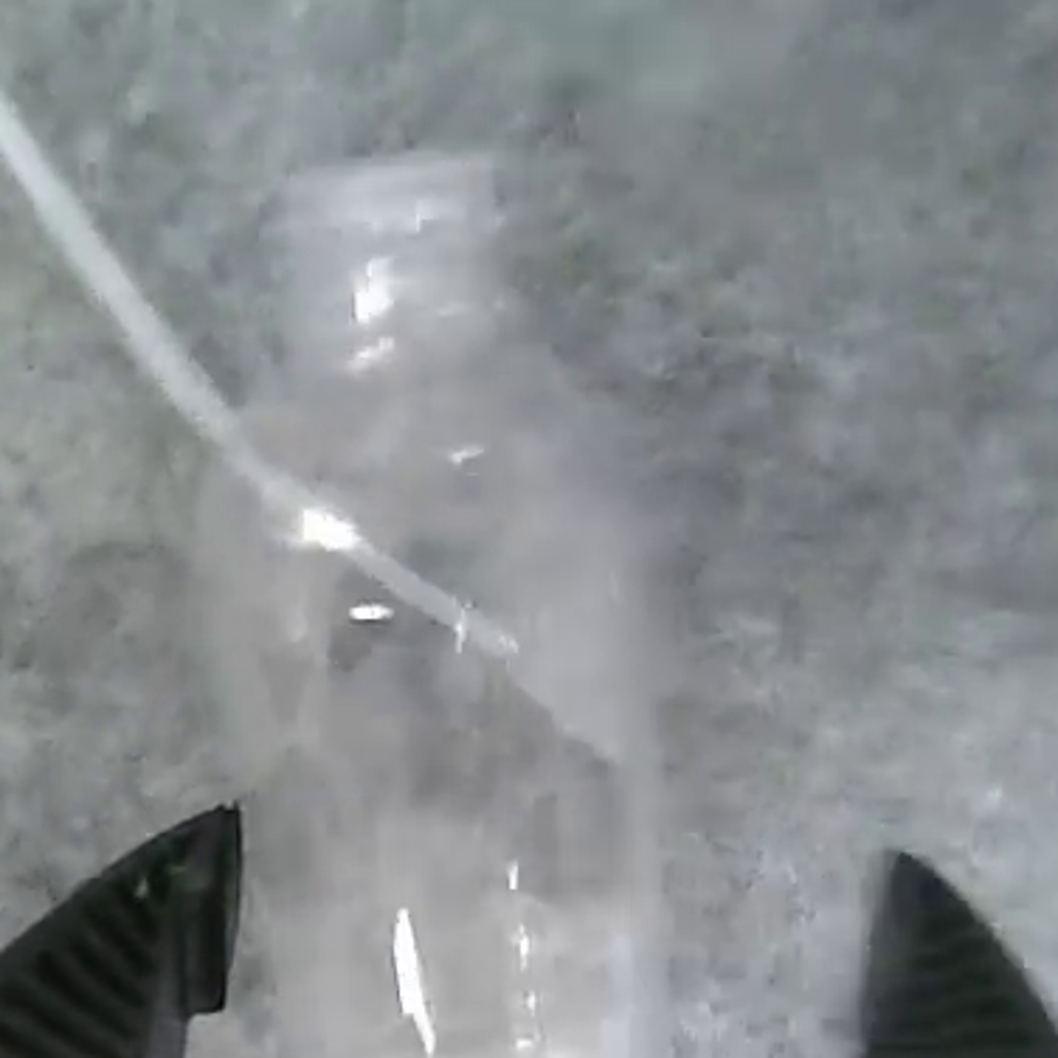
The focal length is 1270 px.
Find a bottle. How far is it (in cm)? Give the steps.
Pixel: (443, 786)
Opposite edges: (236, 767), (649, 716)
Apparent size = sqrt((649 - 236)**2 + (767 - 716)**2) = 416 px
Physical size ~ 4.8 cm
Distance from the camera = focal length * physical size / apparent size = 1270 * 4.8 / 416 = 14.7 cm
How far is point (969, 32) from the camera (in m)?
0.13
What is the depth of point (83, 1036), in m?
0.10
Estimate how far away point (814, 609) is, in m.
0.15
